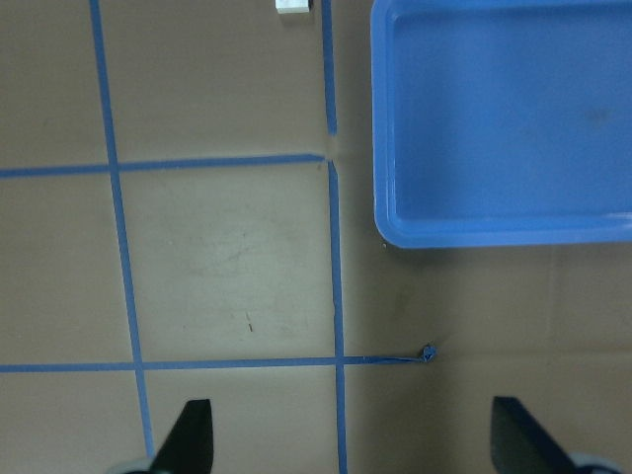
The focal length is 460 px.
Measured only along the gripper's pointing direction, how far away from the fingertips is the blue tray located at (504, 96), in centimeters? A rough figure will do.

~32 cm

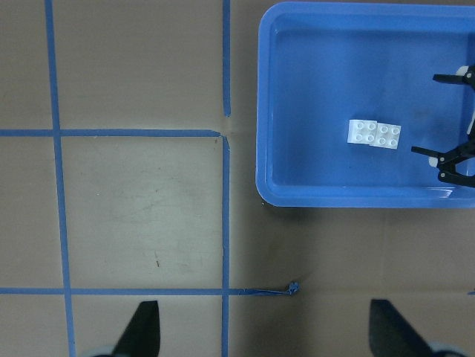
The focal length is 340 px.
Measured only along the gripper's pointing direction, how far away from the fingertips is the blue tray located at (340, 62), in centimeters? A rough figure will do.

~34 cm

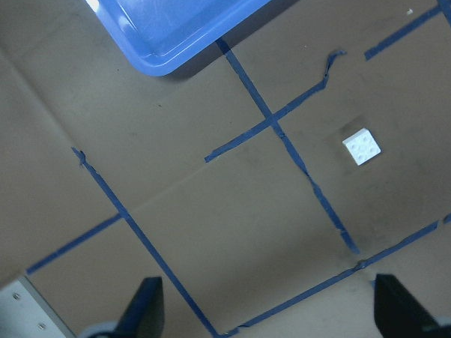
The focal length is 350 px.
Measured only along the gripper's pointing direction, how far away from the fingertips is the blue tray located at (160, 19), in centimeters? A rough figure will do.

~28 cm

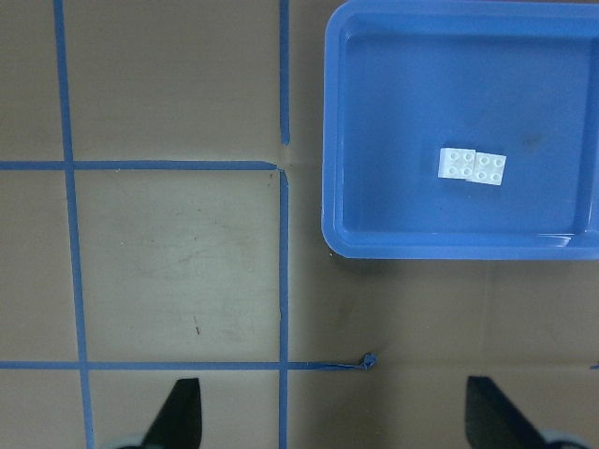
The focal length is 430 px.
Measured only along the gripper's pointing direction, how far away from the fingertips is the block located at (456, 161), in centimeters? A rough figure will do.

~32 cm

